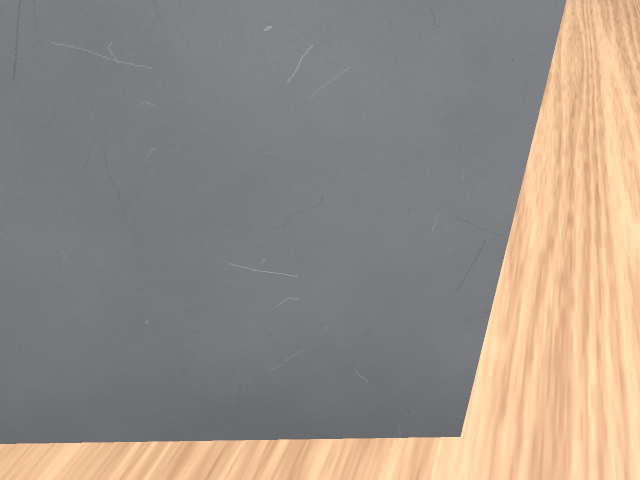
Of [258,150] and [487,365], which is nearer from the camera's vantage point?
[258,150]

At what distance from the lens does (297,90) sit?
14.0 cm

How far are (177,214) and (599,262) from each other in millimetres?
211

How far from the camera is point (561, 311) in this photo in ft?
0.854

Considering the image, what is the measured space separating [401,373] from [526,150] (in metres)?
0.074

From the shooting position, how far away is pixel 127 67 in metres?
0.135

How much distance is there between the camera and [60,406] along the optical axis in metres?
0.186

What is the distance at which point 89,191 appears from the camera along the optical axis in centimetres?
15.0

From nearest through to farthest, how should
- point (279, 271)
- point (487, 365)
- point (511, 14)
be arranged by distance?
1. point (511, 14)
2. point (279, 271)
3. point (487, 365)

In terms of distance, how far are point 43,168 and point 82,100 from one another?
0.77 inches

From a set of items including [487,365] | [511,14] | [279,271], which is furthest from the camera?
[487,365]

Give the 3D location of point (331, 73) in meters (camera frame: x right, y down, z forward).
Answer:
(0.002, -0.035, 0.138)

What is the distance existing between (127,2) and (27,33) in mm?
21

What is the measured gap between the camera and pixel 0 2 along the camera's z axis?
12.7 centimetres

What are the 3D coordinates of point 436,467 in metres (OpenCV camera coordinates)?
(0.035, 0.068, 0.193)

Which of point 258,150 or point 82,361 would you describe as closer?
point 258,150

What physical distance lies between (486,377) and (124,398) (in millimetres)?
121

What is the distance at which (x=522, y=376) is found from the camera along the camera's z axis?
228 millimetres

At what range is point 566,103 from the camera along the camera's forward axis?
1.528 feet

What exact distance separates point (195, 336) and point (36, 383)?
4.8cm

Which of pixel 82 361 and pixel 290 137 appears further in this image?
pixel 82 361

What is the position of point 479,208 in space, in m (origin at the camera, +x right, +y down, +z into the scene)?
(0.039, -0.008, 0.159)

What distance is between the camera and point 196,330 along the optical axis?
174 millimetres
